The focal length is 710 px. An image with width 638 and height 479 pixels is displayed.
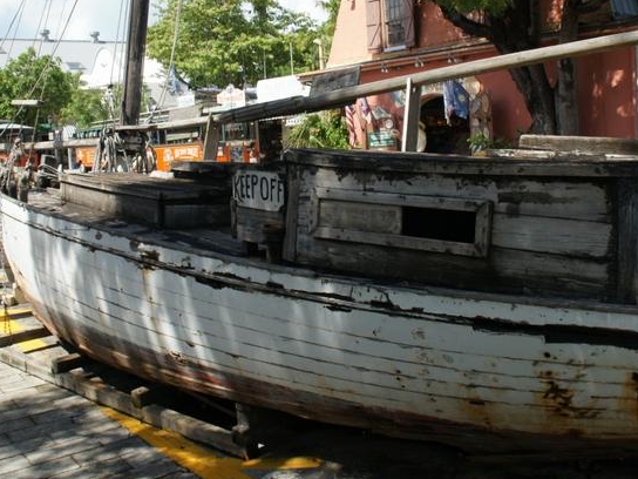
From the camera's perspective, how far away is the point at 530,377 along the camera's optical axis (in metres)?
3.14

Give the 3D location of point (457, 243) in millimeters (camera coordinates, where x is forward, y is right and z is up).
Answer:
(3529, 698, -20)

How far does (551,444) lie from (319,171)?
1.88m

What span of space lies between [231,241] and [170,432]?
135 centimetres

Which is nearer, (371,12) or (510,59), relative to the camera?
(510,59)

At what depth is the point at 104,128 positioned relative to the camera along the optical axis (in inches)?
356

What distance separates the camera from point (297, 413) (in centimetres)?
421

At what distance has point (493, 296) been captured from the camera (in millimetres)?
3155

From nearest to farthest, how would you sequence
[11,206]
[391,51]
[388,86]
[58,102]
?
[388,86] → [11,206] → [391,51] → [58,102]

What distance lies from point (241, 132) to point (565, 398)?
19364 mm

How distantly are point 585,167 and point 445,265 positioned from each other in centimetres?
86

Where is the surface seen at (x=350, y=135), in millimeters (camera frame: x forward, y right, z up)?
(19795, 879, 2924)

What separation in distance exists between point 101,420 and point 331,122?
15210 millimetres

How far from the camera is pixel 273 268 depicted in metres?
3.87

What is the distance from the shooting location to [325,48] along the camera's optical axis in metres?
34.2

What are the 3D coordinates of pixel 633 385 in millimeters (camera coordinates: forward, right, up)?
(2986, 1342, -622)

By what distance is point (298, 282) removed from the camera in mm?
3723

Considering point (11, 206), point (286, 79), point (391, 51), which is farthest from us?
point (286, 79)

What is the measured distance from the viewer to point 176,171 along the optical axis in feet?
21.1

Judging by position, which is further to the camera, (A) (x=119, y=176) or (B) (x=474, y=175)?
(A) (x=119, y=176)

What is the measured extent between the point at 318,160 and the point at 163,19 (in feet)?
124

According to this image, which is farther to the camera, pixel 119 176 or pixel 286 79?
pixel 286 79

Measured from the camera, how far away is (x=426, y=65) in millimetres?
18040
